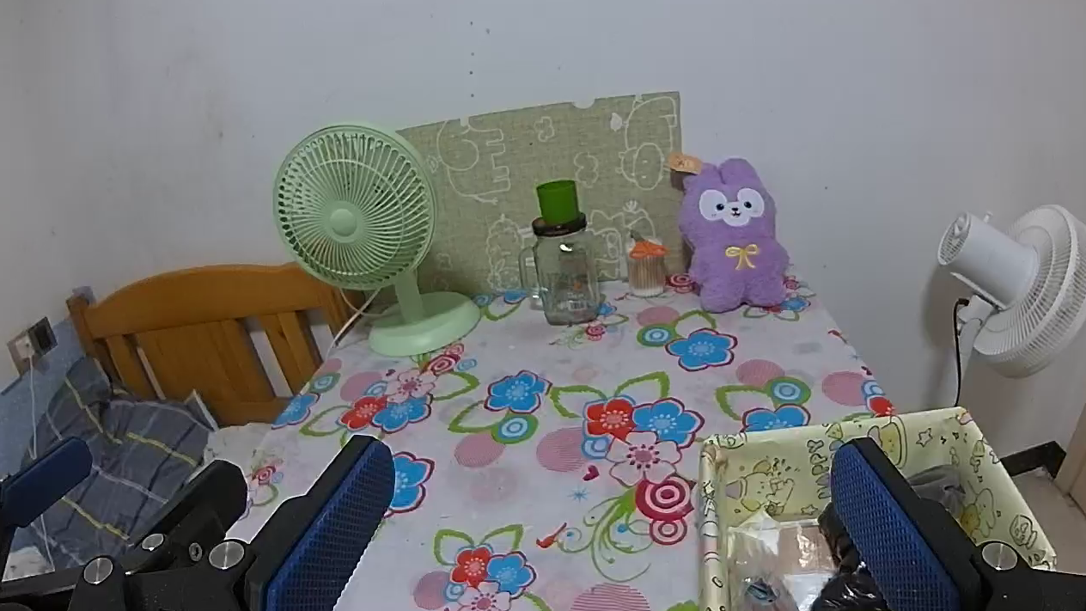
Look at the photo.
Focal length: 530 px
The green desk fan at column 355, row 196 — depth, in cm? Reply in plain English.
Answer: The range from the camera to the green desk fan at column 355, row 196 is 55 cm.
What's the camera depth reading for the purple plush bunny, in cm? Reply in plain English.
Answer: The purple plush bunny lies at roughly 69 cm from the camera.
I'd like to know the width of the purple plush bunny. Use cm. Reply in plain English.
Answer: To grasp the purple plush bunny, the gripper must open about 12 cm.
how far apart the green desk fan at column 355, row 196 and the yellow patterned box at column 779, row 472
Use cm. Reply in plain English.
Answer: The real-world distance between the green desk fan at column 355, row 196 and the yellow patterned box at column 779, row 472 is approximately 52 cm.
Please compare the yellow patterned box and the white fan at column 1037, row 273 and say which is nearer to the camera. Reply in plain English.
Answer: Between the yellow patterned box and the white fan at column 1037, row 273, the one that comes first in depth is the yellow patterned box.
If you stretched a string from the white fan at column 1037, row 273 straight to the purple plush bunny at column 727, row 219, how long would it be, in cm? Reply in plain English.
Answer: The distance from the white fan at column 1037, row 273 to the purple plush bunny at column 727, row 219 is 50 cm.
